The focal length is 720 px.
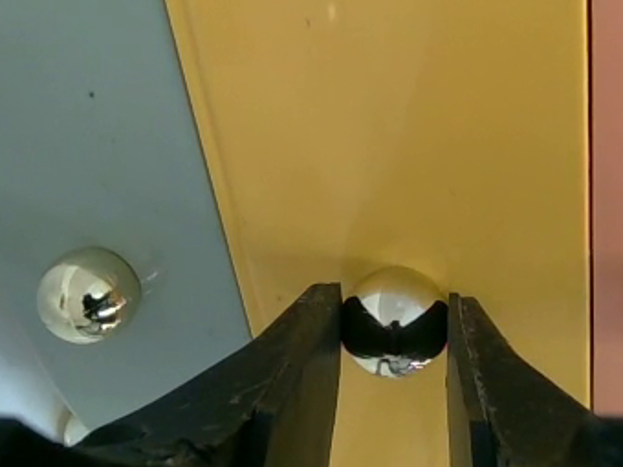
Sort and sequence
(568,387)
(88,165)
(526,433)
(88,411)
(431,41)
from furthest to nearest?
(88,411), (88,165), (568,387), (431,41), (526,433)

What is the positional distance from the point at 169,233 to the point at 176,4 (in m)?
0.056

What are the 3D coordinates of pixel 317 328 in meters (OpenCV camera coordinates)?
(0.001, 0.016, 0.121)

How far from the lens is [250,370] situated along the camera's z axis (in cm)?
10.0

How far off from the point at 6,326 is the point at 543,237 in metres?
0.170

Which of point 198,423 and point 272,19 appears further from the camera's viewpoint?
point 272,19

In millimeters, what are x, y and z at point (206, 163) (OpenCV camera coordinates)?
(-21, -15, 155)

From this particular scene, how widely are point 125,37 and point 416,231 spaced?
0.232 feet

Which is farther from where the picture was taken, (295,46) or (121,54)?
(121,54)

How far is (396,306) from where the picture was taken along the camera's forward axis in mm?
137

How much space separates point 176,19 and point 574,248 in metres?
0.085

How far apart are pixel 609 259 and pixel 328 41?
0.065m

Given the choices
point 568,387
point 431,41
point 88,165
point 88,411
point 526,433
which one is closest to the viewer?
point 526,433

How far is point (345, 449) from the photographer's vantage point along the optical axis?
177mm

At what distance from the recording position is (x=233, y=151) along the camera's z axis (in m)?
0.146

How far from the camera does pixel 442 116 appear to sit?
0.125 metres

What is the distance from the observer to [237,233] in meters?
0.158

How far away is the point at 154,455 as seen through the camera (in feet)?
0.221

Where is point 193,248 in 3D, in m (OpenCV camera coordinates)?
(-0.027, 0.003, 0.172)

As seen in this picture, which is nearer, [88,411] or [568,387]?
[568,387]

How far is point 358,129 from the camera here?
133 millimetres

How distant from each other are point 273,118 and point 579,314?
7.1cm

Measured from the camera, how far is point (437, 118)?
0.412 ft
